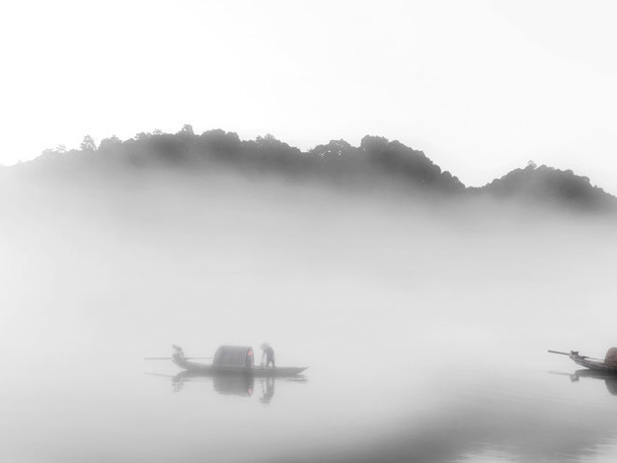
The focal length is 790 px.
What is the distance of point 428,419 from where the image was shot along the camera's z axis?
45.2 m

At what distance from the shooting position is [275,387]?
58.0 meters

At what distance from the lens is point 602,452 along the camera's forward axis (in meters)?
35.9

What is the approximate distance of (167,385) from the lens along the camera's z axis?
2361 inches

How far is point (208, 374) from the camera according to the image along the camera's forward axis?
63.5 meters

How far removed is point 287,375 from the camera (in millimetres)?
61547
